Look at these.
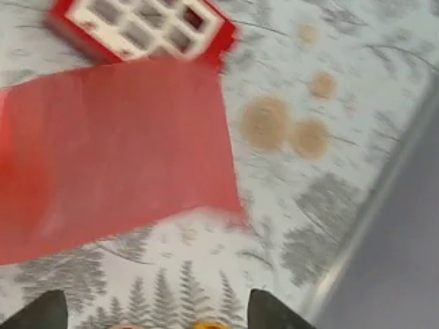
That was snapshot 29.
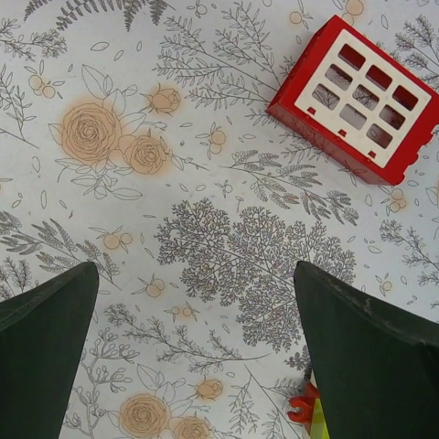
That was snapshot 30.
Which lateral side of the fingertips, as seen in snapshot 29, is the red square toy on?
left
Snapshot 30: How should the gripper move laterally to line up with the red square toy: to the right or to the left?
right
